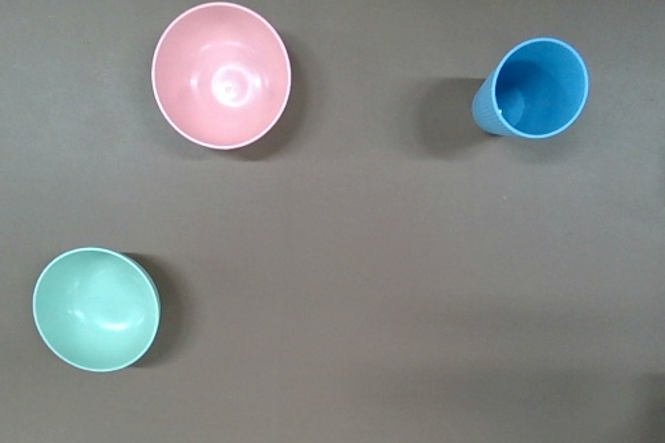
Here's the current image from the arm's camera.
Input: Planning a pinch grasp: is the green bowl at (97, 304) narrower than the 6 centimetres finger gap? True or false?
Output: false
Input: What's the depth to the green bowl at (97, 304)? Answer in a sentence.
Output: Its depth is about 58.6 centimetres.
